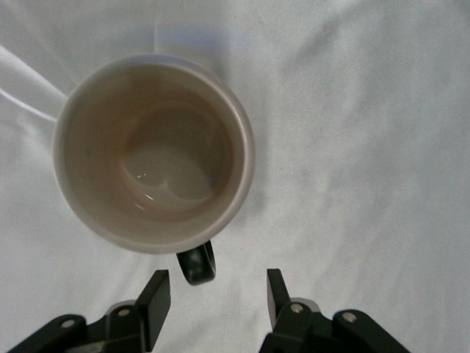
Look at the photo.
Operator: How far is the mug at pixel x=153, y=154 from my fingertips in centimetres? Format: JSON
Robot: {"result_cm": 10.5}
